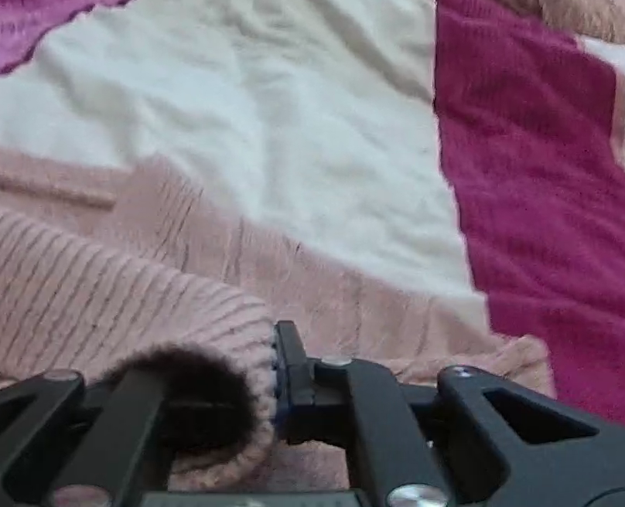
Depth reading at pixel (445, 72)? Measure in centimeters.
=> Looks like 45.0 cm.
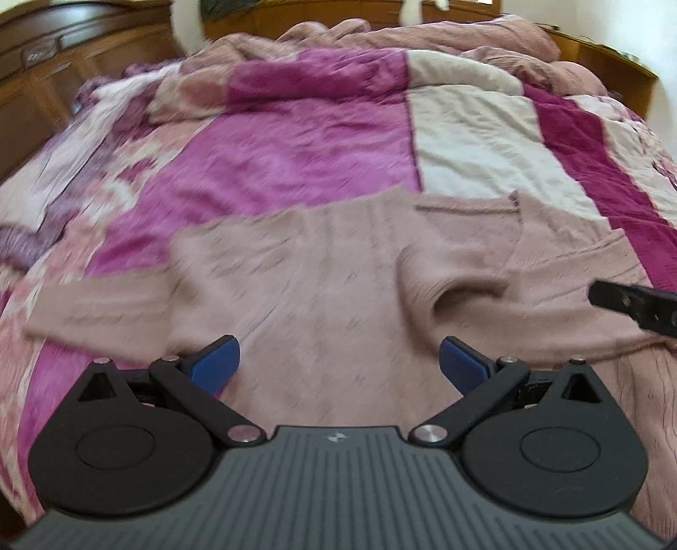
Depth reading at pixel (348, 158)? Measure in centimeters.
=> Looks like 43.3 cm.
